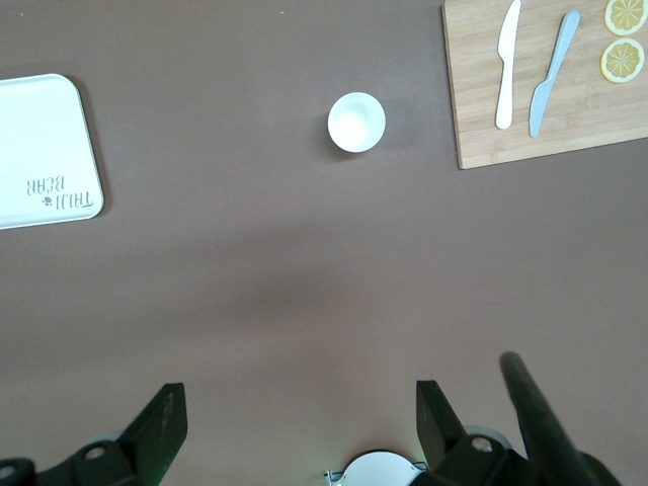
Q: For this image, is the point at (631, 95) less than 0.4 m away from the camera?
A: No.
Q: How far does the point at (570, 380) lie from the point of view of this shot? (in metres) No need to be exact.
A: 0.68 m.
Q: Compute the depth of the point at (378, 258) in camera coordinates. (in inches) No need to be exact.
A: 25 in.
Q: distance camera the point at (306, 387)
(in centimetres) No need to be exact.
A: 69 cm.
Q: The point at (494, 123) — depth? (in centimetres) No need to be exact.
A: 58 cm.
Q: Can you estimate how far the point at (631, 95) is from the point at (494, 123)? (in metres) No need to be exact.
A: 0.20 m.
